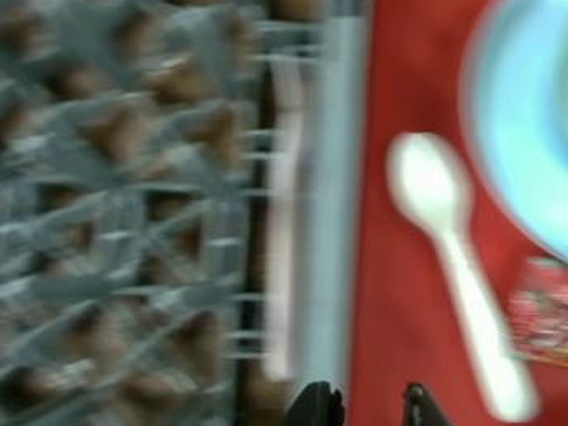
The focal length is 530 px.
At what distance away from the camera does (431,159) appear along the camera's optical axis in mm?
276

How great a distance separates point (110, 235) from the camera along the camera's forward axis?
277 millimetres

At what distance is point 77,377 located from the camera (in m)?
0.278

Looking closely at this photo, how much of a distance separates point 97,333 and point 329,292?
0.148 m

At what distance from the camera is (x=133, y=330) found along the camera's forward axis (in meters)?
0.278

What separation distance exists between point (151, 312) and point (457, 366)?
15.9cm

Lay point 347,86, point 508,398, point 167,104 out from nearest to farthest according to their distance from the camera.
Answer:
1. point 347,86
2. point 508,398
3. point 167,104

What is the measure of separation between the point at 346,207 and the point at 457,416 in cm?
14.9

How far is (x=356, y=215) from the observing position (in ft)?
0.923

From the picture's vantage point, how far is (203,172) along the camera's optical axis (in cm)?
28.2

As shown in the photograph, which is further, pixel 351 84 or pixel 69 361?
pixel 69 361

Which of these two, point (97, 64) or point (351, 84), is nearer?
point (351, 84)

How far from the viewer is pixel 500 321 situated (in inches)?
10.50

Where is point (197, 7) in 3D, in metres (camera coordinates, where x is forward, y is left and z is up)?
(0.297, 0.045, 0.110)

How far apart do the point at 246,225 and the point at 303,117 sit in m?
0.061

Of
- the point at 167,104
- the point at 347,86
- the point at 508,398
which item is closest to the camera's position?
the point at 347,86

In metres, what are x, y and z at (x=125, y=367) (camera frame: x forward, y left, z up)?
(0.277, 0.077, -0.077)

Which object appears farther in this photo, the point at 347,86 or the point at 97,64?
the point at 97,64

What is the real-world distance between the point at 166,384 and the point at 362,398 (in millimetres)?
99

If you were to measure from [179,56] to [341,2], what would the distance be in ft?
0.386

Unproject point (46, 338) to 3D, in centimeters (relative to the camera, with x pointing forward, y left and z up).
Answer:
(27.7, 11.3, -6.1)

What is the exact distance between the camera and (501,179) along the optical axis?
26.6 cm

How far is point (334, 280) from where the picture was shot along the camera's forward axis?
0.186 meters
